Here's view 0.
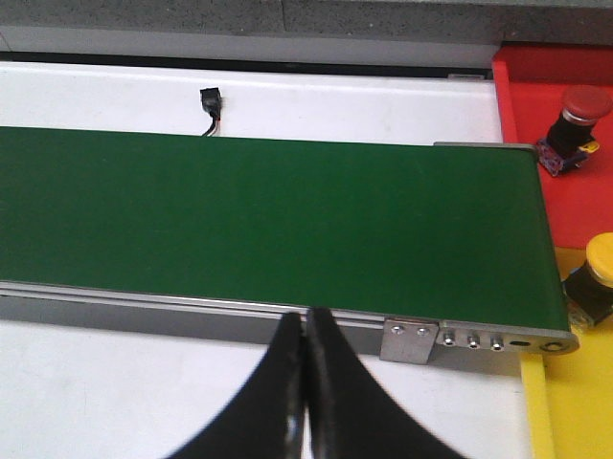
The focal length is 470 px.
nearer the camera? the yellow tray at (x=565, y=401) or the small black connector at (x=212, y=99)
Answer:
yellow tray
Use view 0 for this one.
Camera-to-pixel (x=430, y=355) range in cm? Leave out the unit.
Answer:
34.7
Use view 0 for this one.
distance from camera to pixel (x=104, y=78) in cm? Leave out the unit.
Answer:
56.8
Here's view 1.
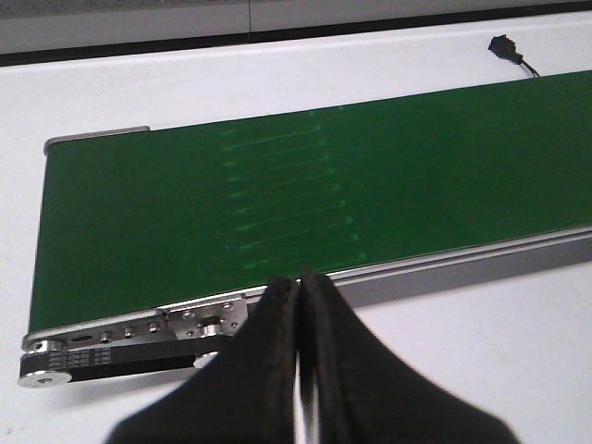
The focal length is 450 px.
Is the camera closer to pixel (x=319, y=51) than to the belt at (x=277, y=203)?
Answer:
No
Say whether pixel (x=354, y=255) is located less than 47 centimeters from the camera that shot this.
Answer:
Yes
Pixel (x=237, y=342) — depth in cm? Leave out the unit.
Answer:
8.3
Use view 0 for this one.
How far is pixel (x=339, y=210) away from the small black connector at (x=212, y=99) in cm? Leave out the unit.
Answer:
24.4
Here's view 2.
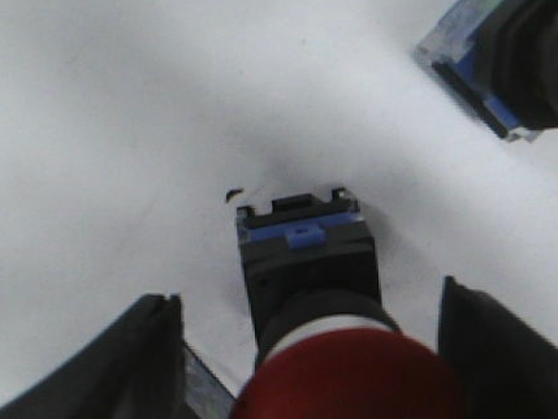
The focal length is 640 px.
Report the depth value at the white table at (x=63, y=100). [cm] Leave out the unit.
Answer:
15.4
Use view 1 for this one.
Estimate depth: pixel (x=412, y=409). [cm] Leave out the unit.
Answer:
6.3
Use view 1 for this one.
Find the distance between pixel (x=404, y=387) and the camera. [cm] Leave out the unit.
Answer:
6.9
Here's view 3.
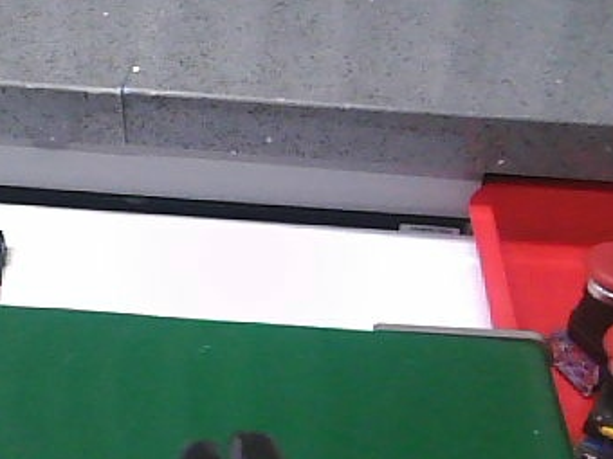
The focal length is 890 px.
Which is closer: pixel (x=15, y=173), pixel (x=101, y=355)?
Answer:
pixel (x=101, y=355)
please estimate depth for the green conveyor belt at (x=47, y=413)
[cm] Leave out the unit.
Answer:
35.6
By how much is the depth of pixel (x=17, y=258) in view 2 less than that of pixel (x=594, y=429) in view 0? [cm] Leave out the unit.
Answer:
14.3
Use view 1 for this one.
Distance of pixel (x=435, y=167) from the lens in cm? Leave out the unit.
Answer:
34.7
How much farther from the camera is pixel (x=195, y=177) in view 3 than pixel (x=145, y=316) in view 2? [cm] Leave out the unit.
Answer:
47.5
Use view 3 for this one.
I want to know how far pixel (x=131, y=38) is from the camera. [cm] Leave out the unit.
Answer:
58.1
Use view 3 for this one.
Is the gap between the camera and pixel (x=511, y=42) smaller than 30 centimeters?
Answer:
No
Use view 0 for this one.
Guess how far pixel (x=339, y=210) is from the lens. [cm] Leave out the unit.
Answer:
34.4
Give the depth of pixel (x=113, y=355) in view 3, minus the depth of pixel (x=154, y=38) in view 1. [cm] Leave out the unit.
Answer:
-13.1
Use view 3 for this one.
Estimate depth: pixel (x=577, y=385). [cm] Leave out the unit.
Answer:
47.8
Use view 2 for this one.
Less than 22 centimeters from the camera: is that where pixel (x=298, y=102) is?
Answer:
Yes
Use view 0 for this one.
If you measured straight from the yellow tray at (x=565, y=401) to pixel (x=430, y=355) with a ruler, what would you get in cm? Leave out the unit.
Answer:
9.0
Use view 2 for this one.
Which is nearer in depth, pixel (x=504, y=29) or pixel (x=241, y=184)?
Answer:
pixel (x=504, y=29)
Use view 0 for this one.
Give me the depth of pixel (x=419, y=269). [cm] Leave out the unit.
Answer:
31.2
